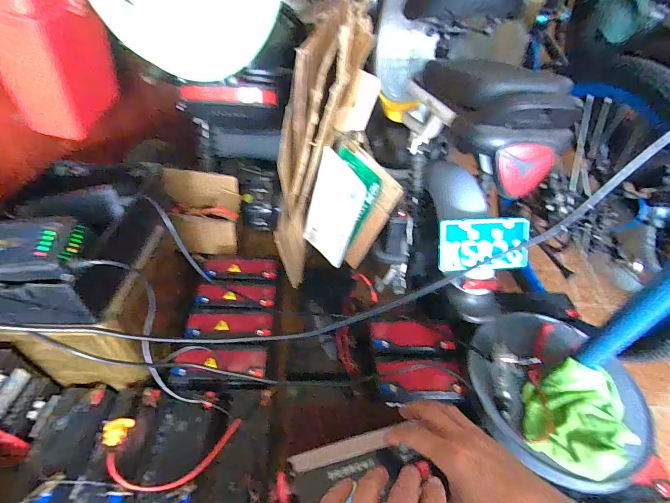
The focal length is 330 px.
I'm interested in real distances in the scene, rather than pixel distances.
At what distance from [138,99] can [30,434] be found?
822 mm

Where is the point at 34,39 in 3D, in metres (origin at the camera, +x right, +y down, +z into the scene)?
(-0.442, -0.312, 0.492)

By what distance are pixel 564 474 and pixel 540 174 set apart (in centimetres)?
44.3

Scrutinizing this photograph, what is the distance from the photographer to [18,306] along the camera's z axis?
42.9cm

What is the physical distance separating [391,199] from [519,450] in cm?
47.5

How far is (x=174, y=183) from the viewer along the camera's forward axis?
0.80 metres

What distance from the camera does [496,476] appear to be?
0.28 metres

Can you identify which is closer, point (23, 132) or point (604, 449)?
point (604, 449)

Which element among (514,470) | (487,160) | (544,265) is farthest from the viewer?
(544,265)

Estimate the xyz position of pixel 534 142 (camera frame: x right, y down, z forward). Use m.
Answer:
(0.279, -0.152, 0.467)

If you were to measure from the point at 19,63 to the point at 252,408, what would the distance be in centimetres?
66.2

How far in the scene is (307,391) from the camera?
2.257ft

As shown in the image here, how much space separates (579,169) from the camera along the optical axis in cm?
72.3

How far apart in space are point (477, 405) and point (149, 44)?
0.77 m

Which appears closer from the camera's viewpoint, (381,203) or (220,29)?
(220,29)

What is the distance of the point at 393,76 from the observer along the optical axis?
936 mm

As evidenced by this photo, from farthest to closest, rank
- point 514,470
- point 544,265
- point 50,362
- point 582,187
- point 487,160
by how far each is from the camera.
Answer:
point 544,265 > point 582,187 > point 50,362 > point 487,160 > point 514,470

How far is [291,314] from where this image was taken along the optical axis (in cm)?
93.2

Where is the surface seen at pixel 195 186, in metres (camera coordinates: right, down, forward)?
(-0.340, -0.159, 0.812)

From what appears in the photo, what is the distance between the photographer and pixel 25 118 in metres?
0.58

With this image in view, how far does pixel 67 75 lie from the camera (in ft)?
1.78

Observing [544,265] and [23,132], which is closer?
[23,132]

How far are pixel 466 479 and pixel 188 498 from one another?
420 millimetres
